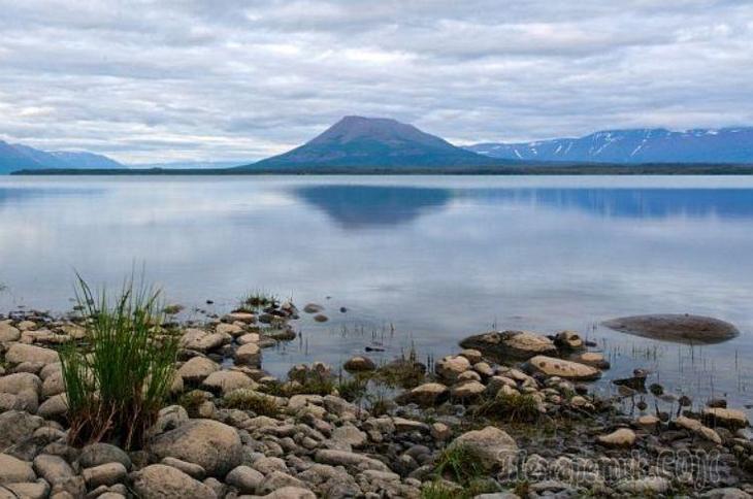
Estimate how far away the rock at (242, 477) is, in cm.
785.5
